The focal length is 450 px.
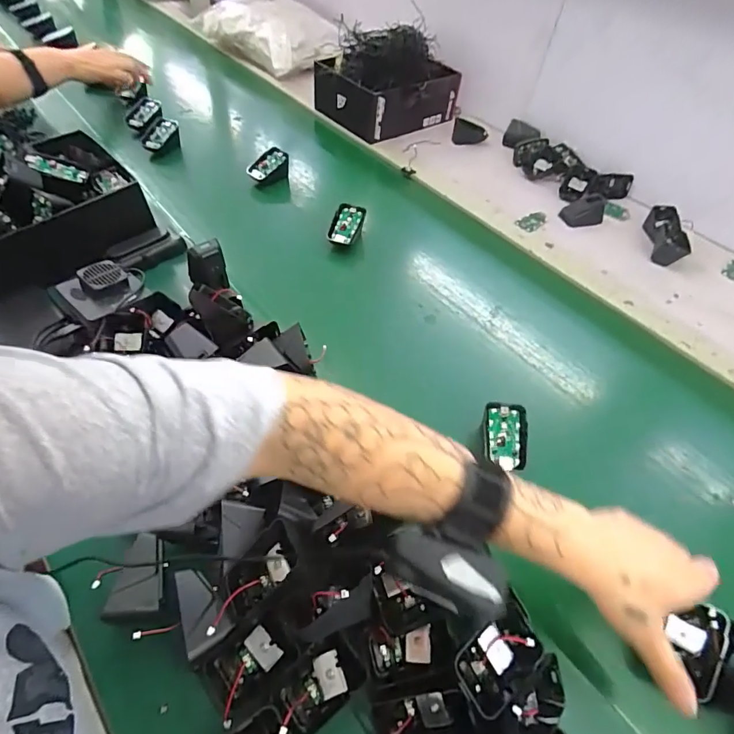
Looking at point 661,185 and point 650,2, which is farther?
point 661,185

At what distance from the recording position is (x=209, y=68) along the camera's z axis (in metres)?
1.128

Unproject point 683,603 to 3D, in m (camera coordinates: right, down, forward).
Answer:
(0.219, 0.164, 0.308)

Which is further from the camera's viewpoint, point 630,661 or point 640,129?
point 640,129

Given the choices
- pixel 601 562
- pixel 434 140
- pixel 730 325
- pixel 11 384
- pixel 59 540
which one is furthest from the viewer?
pixel 434 140

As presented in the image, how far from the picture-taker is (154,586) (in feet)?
1.163

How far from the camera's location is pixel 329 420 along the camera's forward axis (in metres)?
0.266

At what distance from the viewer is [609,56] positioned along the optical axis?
29.66 inches

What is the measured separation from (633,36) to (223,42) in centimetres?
91.3

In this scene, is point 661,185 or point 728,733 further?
point 661,185

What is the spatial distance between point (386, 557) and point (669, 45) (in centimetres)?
88.8

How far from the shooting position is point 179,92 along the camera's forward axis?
4.236 feet

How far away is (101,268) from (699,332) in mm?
770

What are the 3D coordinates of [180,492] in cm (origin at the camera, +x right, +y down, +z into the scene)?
(-9.9, 6.7, 23.8)

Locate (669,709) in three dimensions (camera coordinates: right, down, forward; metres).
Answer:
(0.240, 0.272, 0.354)

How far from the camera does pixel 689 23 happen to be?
2.217ft

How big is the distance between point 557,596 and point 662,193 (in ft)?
2.432

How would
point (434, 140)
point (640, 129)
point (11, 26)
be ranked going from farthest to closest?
1. point (11, 26)
2. point (434, 140)
3. point (640, 129)

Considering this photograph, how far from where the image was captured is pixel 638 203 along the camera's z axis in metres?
0.812

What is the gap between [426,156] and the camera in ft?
2.886

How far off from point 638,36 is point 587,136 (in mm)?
158

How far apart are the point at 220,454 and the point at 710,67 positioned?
2.989ft

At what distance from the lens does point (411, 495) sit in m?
0.273
